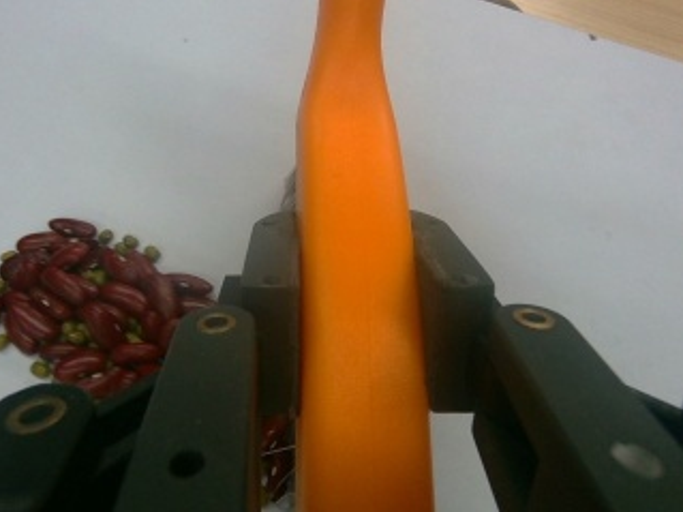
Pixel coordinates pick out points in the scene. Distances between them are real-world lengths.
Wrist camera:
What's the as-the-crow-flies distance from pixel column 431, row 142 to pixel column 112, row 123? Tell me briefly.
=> It comes to 12.9 cm.
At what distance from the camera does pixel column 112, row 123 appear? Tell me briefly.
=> Around 17.6 cm.
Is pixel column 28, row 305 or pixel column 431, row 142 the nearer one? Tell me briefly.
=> Pixel column 28, row 305 is nearer the lens.
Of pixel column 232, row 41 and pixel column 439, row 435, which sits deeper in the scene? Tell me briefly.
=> Pixel column 232, row 41 is deeper.
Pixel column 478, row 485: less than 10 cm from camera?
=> no
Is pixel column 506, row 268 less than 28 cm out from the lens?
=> yes
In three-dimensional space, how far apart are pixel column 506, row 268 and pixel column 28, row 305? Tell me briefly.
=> Roughly 16.2 cm in a straight line.
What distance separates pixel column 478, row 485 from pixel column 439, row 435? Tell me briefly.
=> About 1.7 cm, straight-line.
